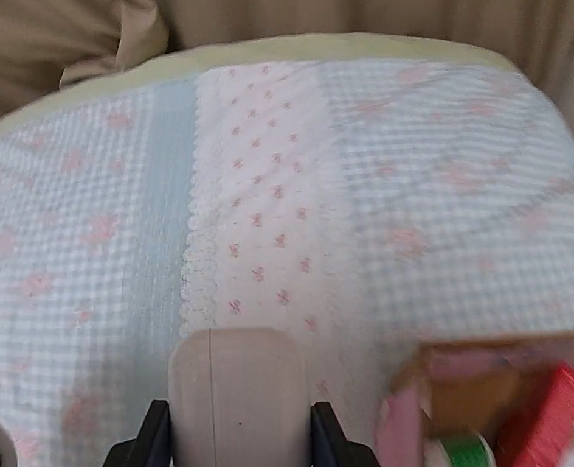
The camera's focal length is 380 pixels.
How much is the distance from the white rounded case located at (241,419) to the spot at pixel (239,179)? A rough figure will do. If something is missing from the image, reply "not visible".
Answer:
That's roughly 35 centimeters.
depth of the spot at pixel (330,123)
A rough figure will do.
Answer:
The depth is 47 centimeters.
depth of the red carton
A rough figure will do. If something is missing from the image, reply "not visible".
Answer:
Close to 20 centimeters.
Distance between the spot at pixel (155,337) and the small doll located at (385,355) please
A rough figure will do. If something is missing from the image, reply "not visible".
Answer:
not visible
